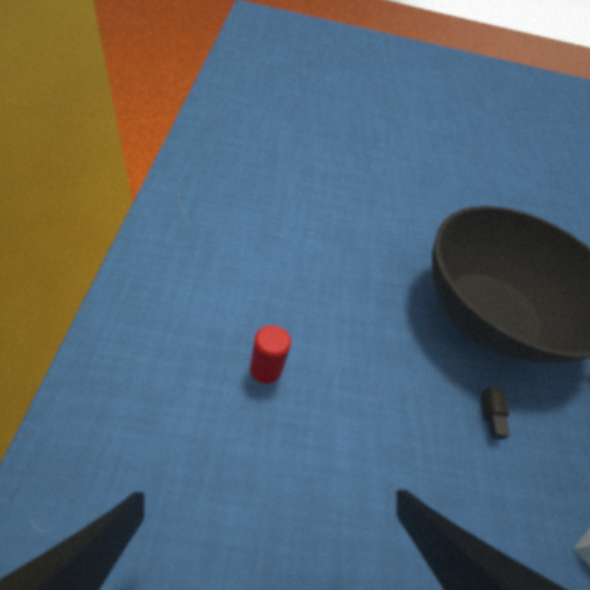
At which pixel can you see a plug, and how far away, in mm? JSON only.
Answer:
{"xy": [495, 412], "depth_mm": 218}

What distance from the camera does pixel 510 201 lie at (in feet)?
1.273

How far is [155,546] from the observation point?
153mm

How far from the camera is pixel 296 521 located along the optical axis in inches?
6.72

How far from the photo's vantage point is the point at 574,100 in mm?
580

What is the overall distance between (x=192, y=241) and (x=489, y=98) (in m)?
0.450

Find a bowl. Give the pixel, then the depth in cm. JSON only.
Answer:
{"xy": [527, 287], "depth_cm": 29.9}

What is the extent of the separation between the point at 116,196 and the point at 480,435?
30.67 inches

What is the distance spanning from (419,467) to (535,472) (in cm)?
6.8

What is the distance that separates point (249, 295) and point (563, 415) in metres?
0.210

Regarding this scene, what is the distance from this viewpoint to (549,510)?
19.8cm

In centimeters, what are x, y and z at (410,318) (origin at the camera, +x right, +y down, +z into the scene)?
(7.8, 1.7, 26.9)

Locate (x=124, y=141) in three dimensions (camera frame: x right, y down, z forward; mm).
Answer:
(-780, -681, 1827)

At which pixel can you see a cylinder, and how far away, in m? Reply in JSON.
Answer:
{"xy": [269, 353], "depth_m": 0.191}

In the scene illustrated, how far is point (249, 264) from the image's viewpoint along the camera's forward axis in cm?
27.4

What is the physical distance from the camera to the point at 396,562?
16.7cm

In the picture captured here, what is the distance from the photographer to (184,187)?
0.315 m
